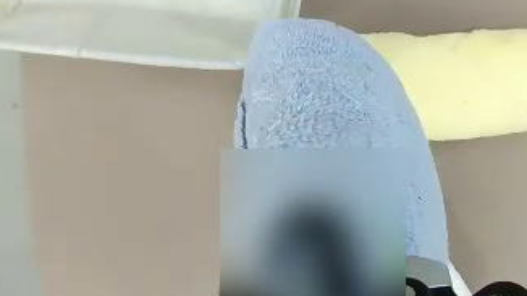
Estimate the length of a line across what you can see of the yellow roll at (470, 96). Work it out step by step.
Physical size ≈ 8.1 cm
Edge pixels: (469, 32), (472, 136)
Size in pixels = √((472 − 469)² + (136 − 32)²) = 104 px
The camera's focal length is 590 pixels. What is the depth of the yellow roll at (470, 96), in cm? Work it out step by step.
Distance = focal length × physical size ÷ size in pixels = 590 × 8.1 ÷ 104 = 46.0 cm
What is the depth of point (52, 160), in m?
0.571
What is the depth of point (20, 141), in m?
1.568
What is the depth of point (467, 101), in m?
0.429
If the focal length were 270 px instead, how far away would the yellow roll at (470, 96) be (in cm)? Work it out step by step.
Distance = focal length × physical size ÷ size in pixels = 270 × 8.1 ÷ 104 = 21.0 cm
